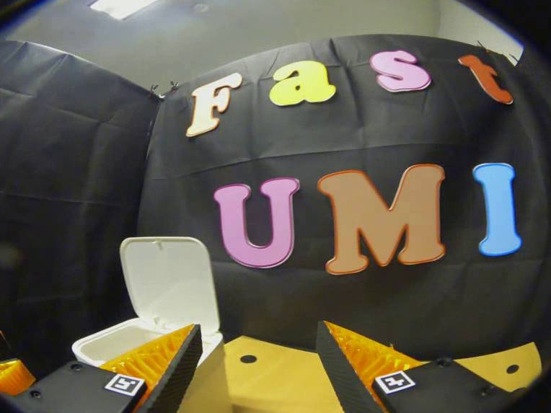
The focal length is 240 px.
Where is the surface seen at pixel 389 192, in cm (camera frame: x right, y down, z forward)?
(29.4, -5.2, 56.4)

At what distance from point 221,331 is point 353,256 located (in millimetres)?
576

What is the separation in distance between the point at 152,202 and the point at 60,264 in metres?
0.598

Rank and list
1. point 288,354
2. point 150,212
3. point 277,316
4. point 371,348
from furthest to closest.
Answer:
point 150,212
point 277,316
point 288,354
point 371,348

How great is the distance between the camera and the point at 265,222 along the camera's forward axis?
2.397 ft

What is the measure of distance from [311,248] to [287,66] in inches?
32.23

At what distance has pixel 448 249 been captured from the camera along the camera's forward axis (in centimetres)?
47.3

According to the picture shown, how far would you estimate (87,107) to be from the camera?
2.727ft

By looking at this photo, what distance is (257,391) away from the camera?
382 mm

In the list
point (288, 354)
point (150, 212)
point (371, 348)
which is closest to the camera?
point (371, 348)

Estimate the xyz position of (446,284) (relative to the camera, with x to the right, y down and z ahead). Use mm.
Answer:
(443, 196, 456)

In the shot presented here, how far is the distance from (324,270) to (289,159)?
1.268 feet

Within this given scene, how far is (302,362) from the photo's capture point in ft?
1.688

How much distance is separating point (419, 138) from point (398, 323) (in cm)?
56.3

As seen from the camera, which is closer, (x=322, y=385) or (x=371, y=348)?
(x=371, y=348)

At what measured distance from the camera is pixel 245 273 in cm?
73.7

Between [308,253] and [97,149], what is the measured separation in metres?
1.061

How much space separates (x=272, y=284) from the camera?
2.257 feet

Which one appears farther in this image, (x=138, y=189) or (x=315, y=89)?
(x=138, y=189)

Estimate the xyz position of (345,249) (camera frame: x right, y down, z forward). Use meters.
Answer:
(0.185, 0.122, 0.597)

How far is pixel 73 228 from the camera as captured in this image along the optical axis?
0.788m

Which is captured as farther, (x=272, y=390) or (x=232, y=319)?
(x=232, y=319)

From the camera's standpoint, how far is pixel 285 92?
80.7 centimetres
